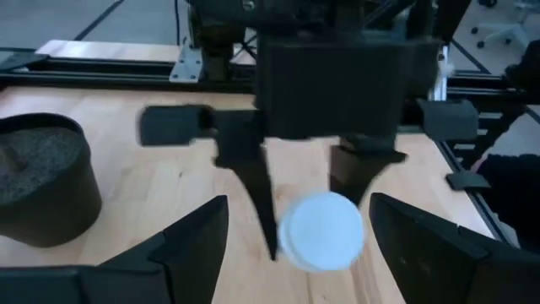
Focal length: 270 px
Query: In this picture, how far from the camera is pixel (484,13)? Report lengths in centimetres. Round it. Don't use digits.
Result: three hundred thirty-one centimetres
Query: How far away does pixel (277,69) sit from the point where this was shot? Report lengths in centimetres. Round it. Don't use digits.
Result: nine centimetres
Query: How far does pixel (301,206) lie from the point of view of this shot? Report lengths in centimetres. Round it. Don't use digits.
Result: thirteen centimetres
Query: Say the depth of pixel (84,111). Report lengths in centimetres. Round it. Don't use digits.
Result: forty-three centimetres
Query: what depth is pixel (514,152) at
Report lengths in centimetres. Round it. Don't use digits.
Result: one hundred seventy-two centimetres
